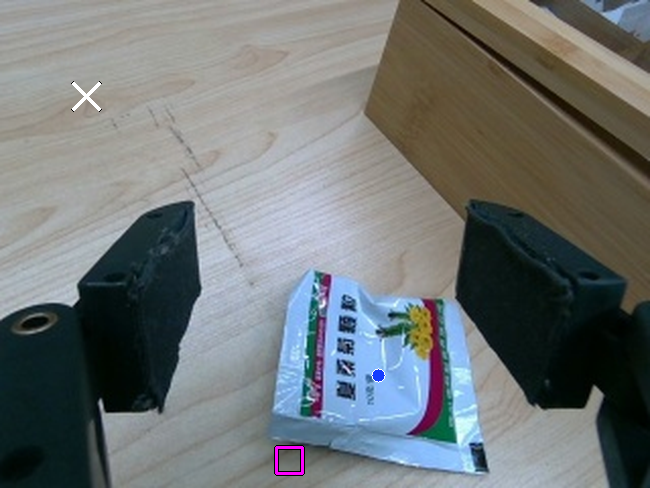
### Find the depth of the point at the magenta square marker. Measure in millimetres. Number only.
156

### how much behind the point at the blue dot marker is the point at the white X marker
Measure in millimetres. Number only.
69

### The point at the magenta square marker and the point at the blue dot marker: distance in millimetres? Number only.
44

